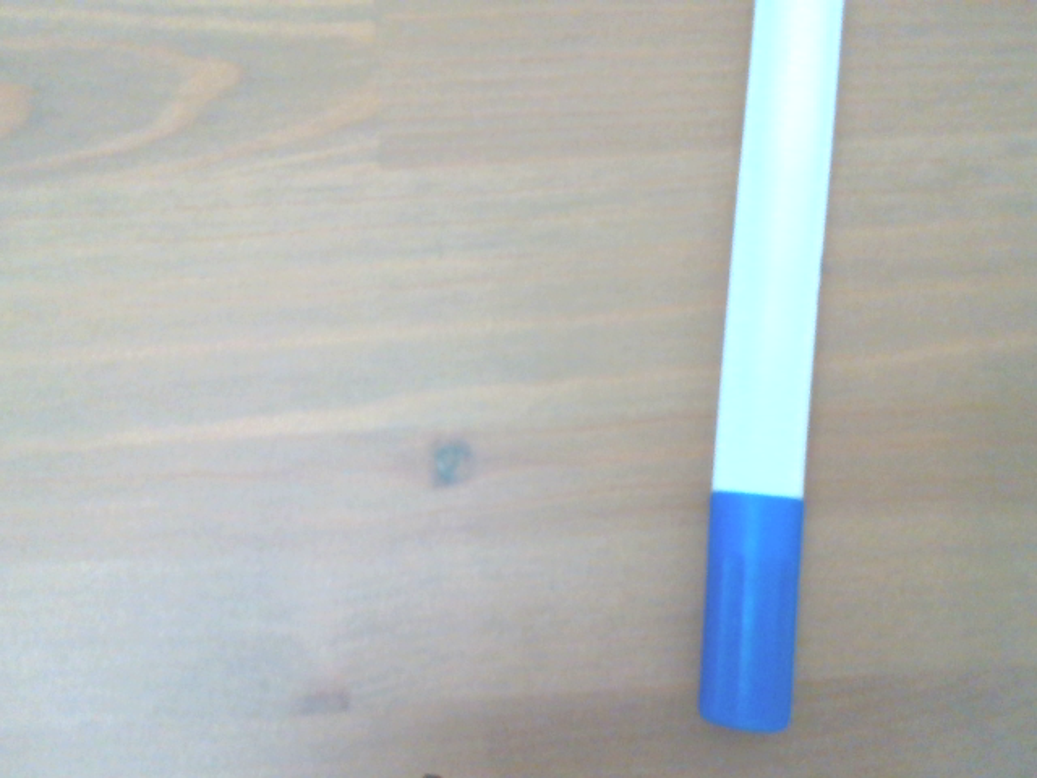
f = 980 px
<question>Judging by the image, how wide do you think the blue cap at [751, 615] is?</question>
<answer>around 1.5 cm</answer>
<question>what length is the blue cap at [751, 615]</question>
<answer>around 3.7 cm</answer>
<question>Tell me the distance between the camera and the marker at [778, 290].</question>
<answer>around 16.6 cm</answer>
